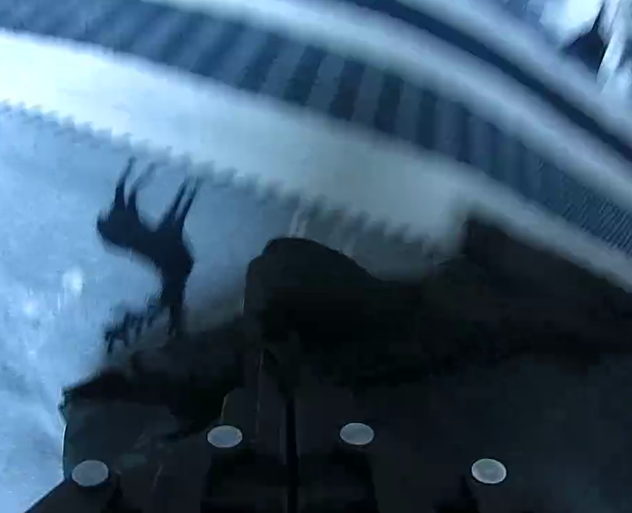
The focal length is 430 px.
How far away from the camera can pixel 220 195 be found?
241 mm

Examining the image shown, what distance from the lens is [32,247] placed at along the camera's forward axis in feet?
0.624

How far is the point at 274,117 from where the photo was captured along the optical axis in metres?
0.279

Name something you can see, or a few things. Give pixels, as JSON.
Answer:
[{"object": "black garment", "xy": [452, 321]}]

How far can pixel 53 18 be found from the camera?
0.868 ft

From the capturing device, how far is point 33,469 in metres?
0.147

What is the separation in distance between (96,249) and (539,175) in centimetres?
36.9

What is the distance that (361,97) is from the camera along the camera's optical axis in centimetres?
31.6

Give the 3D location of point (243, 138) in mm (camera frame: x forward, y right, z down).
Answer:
(264, -46, -75)

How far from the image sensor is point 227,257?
0.738 feet

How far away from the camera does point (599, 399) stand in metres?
0.227

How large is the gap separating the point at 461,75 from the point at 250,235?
0.292 m

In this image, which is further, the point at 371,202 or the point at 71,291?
the point at 371,202

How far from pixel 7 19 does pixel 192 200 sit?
10.13 inches

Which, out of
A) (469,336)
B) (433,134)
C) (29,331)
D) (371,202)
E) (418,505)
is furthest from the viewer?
(433,134)

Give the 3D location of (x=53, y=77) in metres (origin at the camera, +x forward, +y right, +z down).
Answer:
(0.240, -0.183, -0.127)

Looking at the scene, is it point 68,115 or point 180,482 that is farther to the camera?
point 68,115
